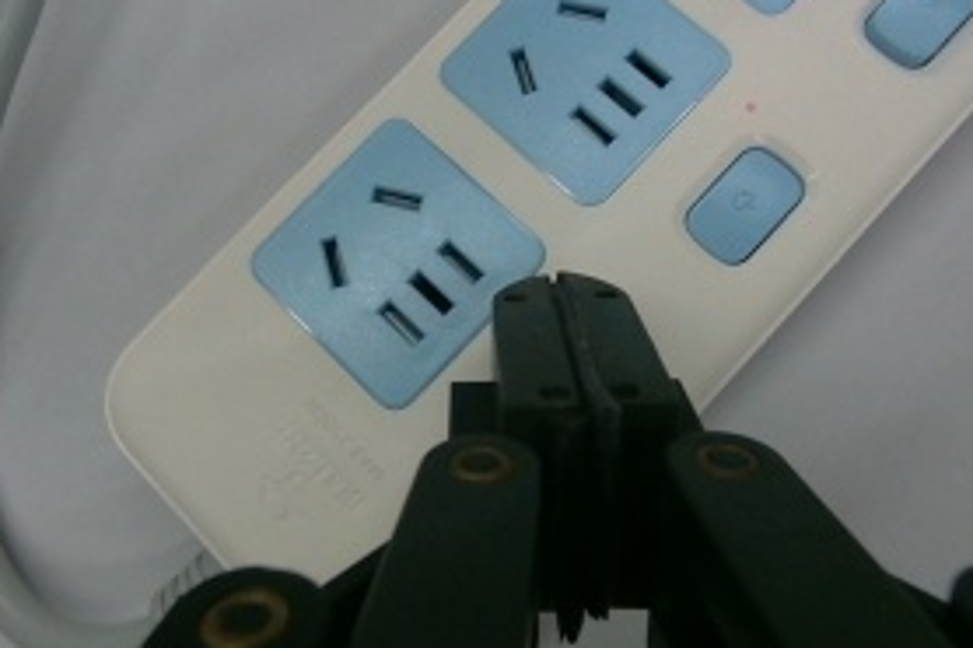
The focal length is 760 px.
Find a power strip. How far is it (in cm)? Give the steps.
Position in the image: (677, 103)
Edges: (446, 26), (760, 340)
Apparent size = √((760 - 446)² + (340 - 26)²) = 444 px
True size ≈ 6.9 cm
Depth = focal length × true size / apparent size = 760 × 6.9 / 444 = 11.8 cm
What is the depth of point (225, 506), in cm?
11.1
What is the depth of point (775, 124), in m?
0.115
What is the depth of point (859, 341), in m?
0.139
